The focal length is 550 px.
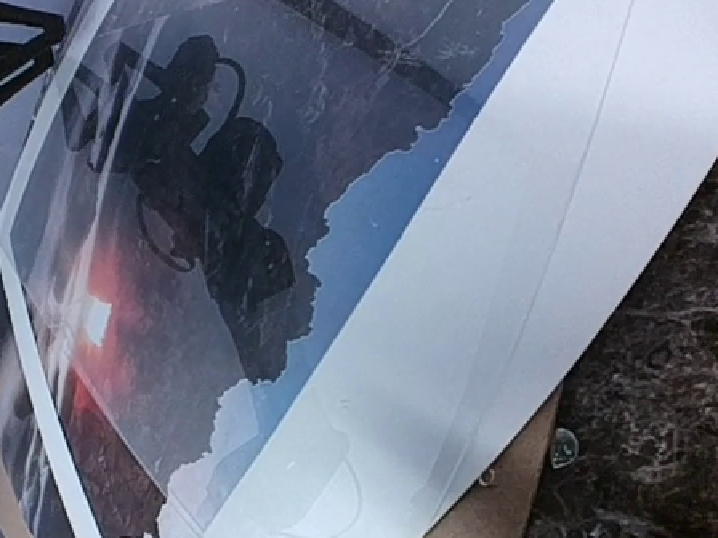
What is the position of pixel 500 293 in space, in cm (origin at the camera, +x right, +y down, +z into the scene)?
(2.9, 0.5, 11.1)

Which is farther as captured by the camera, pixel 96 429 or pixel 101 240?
pixel 101 240

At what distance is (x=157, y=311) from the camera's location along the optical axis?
0.640 feet

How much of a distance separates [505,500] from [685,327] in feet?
0.162

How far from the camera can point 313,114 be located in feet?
0.517

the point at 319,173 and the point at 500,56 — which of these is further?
the point at 319,173

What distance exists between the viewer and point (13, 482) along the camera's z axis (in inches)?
11.51

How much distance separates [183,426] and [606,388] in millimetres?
135

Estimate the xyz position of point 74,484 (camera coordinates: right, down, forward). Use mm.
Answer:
(-138, 103, 228)

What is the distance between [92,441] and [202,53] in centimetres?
17.6

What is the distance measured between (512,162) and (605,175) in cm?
2.1

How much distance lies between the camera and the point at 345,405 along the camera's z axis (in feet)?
0.431

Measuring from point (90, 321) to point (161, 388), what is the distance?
7.5 centimetres

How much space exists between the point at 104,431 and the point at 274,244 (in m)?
0.126

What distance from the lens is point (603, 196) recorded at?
10.0 centimetres

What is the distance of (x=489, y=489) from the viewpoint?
0.105 meters

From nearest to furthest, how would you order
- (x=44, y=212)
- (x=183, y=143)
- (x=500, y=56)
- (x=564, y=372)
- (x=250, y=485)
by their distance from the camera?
(x=564, y=372), (x=500, y=56), (x=250, y=485), (x=183, y=143), (x=44, y=212)

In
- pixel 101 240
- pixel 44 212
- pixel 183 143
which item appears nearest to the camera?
pixel 183 143

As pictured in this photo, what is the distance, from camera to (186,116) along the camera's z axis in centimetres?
20.7

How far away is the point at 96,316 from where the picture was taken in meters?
0.231

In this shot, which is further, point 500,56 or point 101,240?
point 101,240

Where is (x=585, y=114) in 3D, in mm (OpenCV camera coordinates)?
(47, -32, 105)

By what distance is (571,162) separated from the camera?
0.346 ft
